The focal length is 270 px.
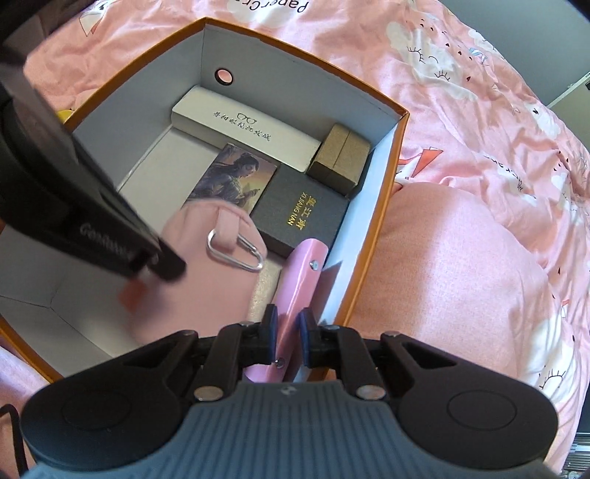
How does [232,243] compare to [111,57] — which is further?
[111,57]

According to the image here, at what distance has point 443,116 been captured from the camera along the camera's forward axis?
14.19 inches

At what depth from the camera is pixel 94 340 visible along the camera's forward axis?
19.3 centimetres

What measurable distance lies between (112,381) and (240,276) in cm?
13.1

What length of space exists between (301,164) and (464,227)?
164 mm

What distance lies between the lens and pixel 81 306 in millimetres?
198

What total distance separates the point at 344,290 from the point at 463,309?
0.100m

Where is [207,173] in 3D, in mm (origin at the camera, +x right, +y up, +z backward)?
(-77, 70, -245)

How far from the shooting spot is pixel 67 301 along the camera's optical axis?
194mm

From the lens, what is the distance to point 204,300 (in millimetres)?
177

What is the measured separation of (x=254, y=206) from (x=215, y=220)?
5.8 centimetres

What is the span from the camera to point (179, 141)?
272mm

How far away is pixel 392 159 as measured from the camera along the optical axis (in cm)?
18.9

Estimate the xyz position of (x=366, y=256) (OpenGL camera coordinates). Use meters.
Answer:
(0.044, -0.005, -0.156)

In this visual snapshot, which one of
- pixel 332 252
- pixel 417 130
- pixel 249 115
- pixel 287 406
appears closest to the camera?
pixel 287 406

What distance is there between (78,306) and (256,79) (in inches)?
11.07

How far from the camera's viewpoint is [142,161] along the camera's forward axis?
255 millimetres

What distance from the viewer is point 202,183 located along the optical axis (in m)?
0.241

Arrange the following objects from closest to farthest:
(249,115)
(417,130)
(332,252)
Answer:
(332,252) → (249,115) → (417,130)

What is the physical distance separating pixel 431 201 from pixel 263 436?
247 mm

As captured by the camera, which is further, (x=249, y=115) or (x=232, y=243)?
(x=249, y=115)

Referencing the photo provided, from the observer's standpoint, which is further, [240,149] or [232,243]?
[240,149]

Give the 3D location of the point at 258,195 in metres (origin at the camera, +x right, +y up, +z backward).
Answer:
(-0.029, 0.048, -0.251)
